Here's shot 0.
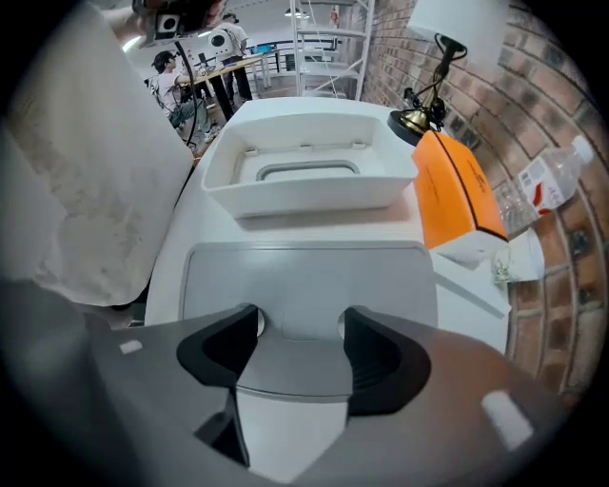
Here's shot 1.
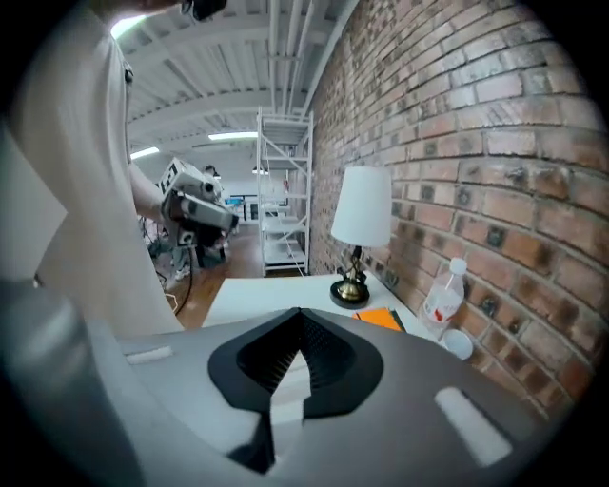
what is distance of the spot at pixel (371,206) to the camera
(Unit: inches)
About 11.6 in
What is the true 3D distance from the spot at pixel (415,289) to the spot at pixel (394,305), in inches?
About 3.3 in
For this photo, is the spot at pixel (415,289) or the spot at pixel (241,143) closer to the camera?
The spot at pixel (415,289)
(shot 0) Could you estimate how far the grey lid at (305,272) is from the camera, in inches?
About 5.4 in
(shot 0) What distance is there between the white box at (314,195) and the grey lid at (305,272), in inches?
About 3.0 in
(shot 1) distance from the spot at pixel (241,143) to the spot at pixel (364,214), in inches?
About 172.2 in
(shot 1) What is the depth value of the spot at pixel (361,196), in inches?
About 11.7 in
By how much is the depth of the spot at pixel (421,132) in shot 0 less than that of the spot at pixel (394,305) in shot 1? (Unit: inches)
8.0 in
